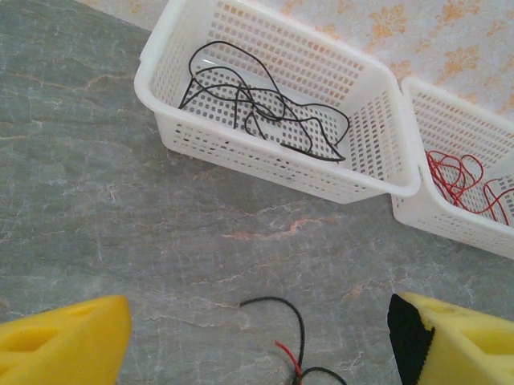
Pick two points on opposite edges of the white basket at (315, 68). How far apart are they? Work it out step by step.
Physical size ≈ 34.7 cm
Edge pixels: (141, 54), (407, 137)
Apparent size = √((407 − 141)² + (137 − 54)²) = 279 px
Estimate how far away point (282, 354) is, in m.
0.33
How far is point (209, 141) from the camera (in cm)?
33.9
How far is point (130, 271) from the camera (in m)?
0.32
